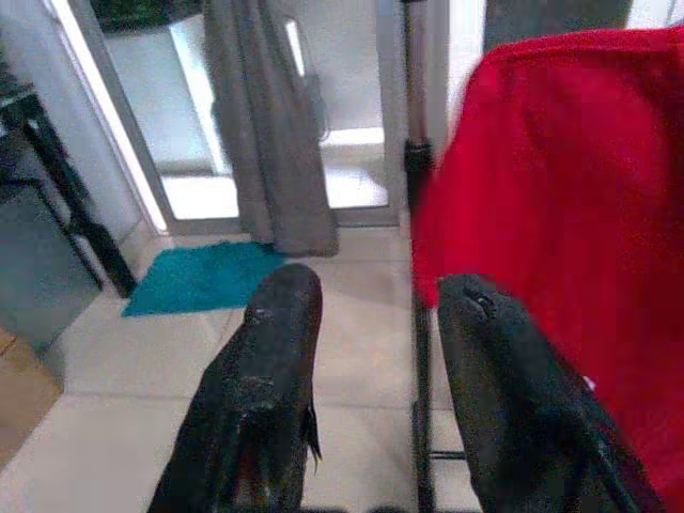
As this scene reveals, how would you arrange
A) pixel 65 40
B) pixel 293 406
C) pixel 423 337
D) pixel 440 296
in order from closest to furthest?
pixel 293 406
pixel 440 296
pixel 423 337
pixel 65 40

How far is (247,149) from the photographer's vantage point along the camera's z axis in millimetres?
1186

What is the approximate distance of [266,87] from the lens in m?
1.10

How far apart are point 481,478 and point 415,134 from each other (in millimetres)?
391

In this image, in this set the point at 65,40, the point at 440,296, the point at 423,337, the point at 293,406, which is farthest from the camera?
the point at 65,40

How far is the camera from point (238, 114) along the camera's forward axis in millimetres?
1137

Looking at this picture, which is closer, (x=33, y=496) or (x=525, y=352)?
(x=525, y=352)

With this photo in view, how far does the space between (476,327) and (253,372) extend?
3.8 cm

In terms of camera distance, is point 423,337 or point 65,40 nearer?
point 423,337

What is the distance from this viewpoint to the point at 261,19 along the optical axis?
3.463 feet

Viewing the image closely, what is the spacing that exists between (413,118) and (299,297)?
0.38 meters

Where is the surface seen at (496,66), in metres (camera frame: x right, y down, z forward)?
(0.111, -0.138, 0.319)

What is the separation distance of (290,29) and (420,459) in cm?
103.3

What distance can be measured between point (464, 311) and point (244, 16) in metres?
1.17

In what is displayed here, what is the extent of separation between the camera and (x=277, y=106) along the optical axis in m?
1.12

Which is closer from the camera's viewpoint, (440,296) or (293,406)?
(293,406)

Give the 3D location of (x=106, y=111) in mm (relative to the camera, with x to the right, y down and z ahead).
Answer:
(-782, -469, 1425)

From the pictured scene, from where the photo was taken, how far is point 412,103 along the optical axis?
40.8 centimetres

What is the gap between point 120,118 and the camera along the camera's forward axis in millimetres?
1436

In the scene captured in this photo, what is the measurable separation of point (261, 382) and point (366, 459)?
36.89 inches

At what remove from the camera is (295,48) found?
1122mm

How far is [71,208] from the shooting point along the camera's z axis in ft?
4.21

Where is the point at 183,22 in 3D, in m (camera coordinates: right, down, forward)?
(-0.460, -0.659, 1.236)
